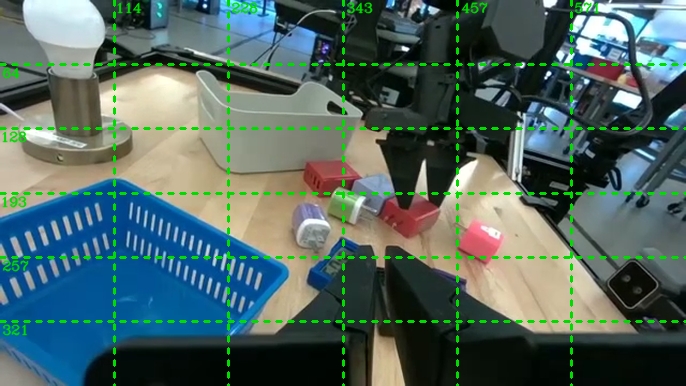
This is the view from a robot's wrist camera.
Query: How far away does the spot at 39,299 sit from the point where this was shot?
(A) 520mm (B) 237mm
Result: (B)
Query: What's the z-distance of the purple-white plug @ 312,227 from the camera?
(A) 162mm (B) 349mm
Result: (B)
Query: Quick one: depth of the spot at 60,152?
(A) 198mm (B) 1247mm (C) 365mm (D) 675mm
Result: (C)
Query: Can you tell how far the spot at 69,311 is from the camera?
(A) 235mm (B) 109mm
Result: (A)
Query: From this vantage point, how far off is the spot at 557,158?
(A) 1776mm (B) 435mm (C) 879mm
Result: (C)
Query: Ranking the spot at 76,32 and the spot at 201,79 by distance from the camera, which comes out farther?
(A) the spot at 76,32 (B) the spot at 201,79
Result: (B)
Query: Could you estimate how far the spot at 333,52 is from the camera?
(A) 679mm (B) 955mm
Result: (A)
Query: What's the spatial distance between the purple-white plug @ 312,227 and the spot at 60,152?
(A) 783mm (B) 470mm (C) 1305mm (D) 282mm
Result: (D)
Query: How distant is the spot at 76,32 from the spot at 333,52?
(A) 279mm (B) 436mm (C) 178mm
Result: (B)
